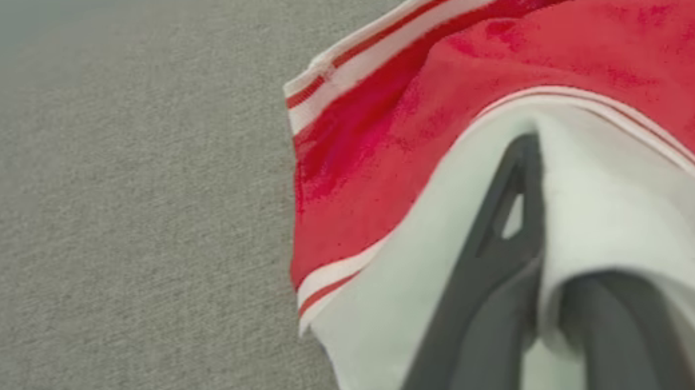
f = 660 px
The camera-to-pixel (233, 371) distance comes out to 21.1 centimetres.
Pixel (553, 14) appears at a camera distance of 20.1 centimetres.
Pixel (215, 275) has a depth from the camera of 23.5 centimetres.
